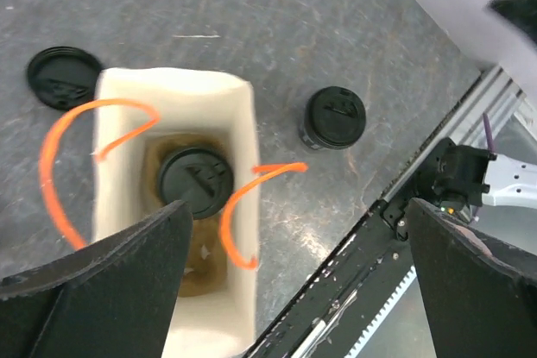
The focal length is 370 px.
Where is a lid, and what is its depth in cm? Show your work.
Location: (64, 68)
Edges: (53, 107), (71, 47)
Size in pixels = √((71 − 53)² + (107 − 47)²) = 63 px
Physical size ≈ 8.7 cm
Depth = focal length × physical size / size in pixels = 370 × 8.7 / 63 = 51.1 cm
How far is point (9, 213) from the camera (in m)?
0.476
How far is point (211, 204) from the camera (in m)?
0.444
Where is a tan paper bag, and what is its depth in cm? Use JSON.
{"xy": [201, 101], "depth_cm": 34.9}
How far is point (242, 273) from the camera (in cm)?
31.6
